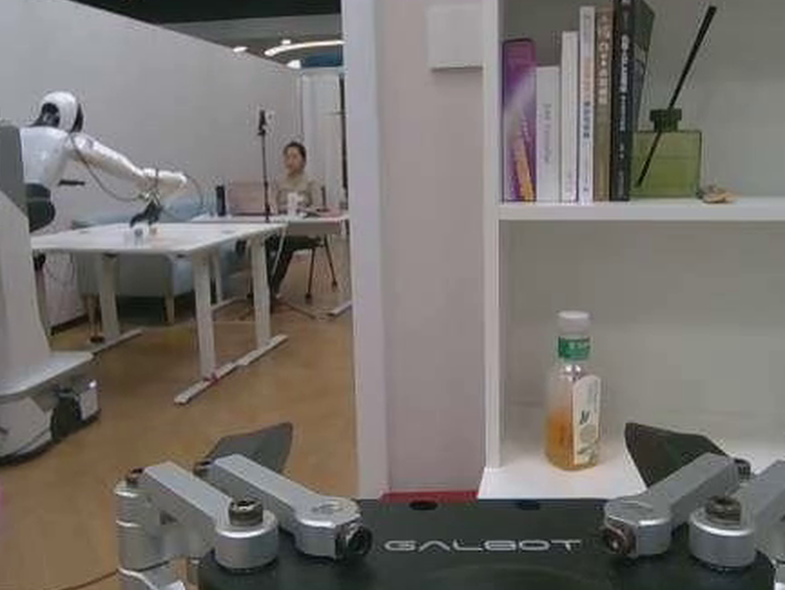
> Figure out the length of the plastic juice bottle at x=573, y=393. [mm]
~205 millimetres.
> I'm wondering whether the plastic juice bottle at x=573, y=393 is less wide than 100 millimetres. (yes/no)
Yes.
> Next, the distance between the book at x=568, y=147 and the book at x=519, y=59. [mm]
~128 millimetres.
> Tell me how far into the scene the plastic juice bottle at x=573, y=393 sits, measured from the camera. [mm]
~902 millimetres.
